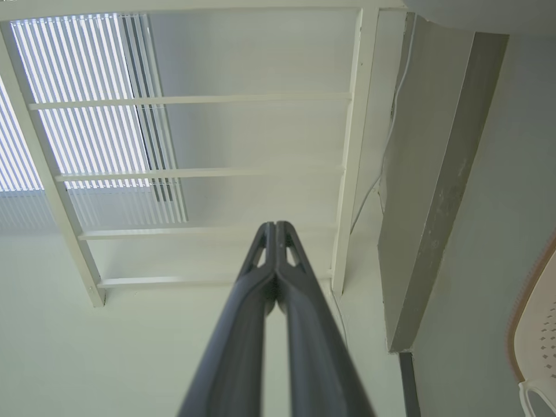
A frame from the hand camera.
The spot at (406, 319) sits 89 cm from the camera.
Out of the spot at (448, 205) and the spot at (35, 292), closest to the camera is the spot at (448, 205).
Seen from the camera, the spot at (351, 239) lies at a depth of 105 cm.
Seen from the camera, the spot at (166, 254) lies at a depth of 100 cm.
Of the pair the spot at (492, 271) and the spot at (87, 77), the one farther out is the spot at (87, 77).
